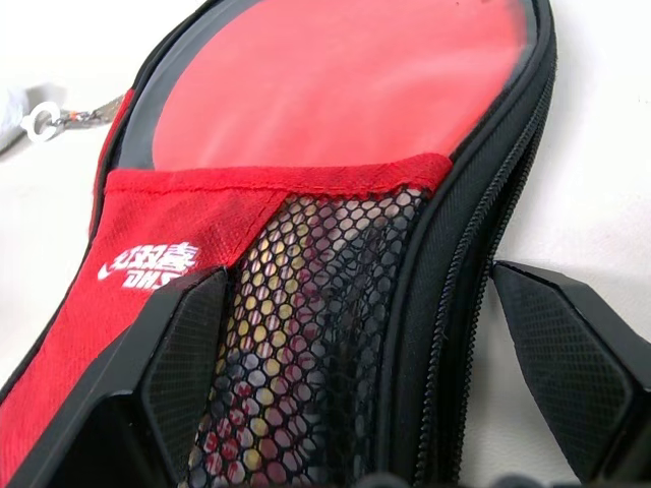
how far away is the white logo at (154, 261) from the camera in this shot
It's roughly 4.6 in from the lens.
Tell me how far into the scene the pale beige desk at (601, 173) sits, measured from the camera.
About 4.3 in.
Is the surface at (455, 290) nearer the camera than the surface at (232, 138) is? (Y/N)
Y
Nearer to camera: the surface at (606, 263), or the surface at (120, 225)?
The surface at (606, 263) is closer.
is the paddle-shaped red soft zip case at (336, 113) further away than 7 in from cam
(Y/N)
N
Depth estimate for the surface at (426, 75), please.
It's 4.7 in away.
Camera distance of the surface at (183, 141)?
The camera is 6.0 in from the surface at (183, 141).
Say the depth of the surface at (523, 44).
About 4.5 in from the camera.
